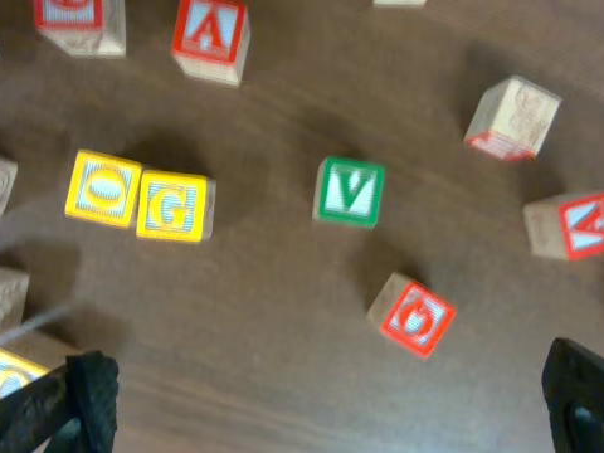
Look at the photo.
Query: From the tips of the fingers, how far is it to the yellow block near (103, 190)?
A. 153 mm
B. 90 mm
C. 258 mm
Result: A.
Query: What's the remaining forward stroke to the green block near (349, 193)?
A. 118 mm
B. 27 mm
C. 57 mm
D. 13 mm
Result: A.
Query: Give the horizontal offset in the image from the fingertips to the green block near (349, 193).
Result: 16 mm right
